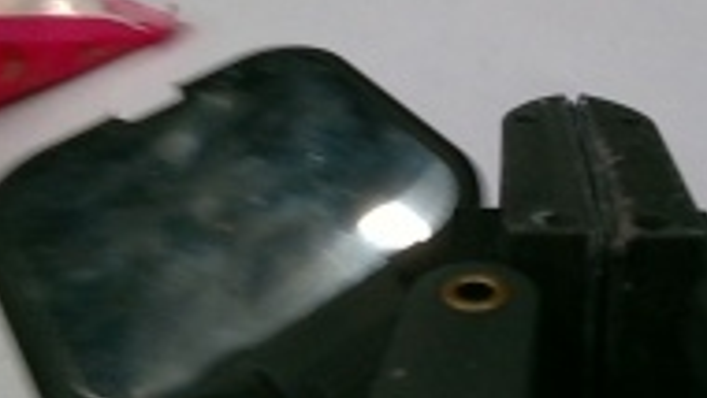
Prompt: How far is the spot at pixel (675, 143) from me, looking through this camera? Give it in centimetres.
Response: Around 25.3 centimetres.

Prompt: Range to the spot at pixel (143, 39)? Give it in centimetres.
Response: About 34.4 centimetres.

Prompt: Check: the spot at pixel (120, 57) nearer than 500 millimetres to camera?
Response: Yes

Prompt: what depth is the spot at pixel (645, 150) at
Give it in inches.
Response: 3.5 inches from the camera.

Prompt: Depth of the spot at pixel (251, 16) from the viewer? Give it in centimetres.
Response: Depth: 35.3 centimetres.

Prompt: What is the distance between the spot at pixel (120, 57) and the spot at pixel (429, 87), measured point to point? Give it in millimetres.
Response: Just about 132 millimetres.

